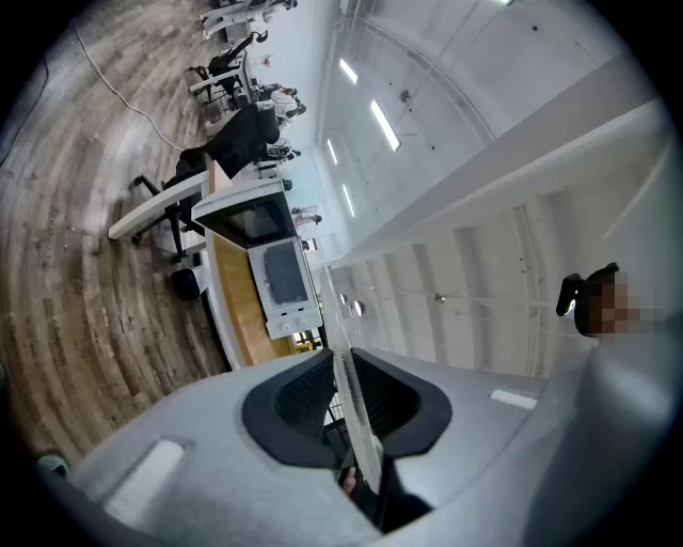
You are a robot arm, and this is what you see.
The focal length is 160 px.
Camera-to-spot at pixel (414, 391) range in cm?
5.5 centimeters
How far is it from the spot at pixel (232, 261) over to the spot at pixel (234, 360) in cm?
139.9 centimeters
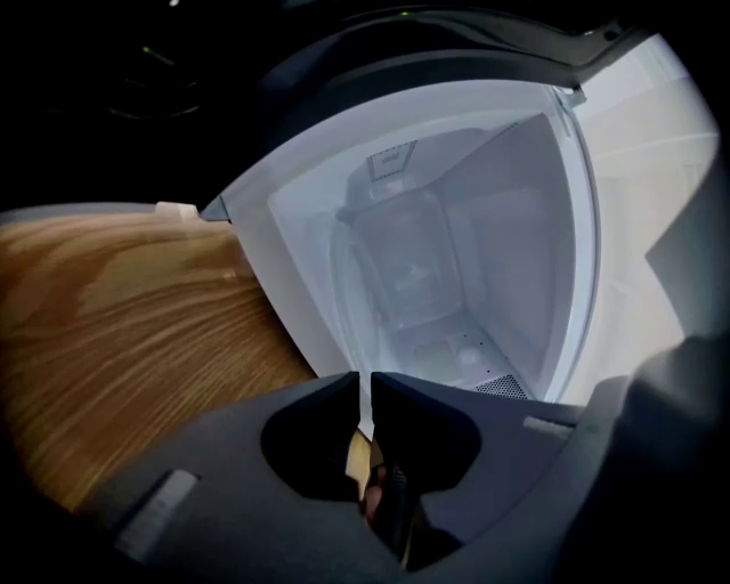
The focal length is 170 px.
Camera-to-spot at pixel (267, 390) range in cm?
9.0 centimeters
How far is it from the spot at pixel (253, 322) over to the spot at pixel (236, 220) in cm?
6.3 centimeters
